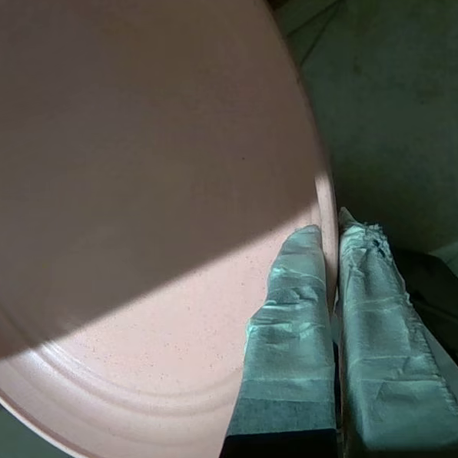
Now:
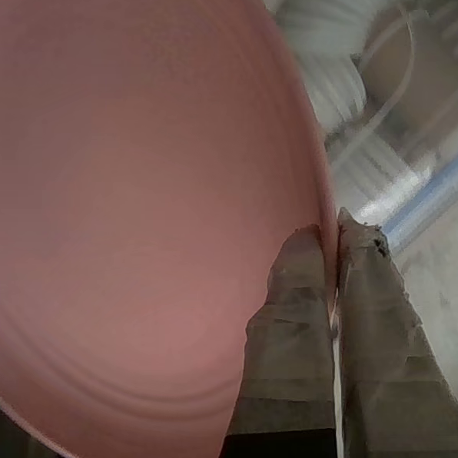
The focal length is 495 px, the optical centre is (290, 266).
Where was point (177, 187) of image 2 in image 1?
out of view
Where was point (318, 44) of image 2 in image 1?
out of view
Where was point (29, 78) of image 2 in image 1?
out of view
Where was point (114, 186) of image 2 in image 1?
out of view
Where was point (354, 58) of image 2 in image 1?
out of view
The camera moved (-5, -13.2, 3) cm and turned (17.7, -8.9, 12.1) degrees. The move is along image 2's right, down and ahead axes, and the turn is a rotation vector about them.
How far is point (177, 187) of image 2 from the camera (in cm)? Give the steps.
Match in image 1: out of view, so can't triangulate
Depth by eye ≈ 18.2 cm
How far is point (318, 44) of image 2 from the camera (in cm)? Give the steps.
Match in image 1: out of view, so can't triangulate
Depth by eye ≈ 36.0 cm
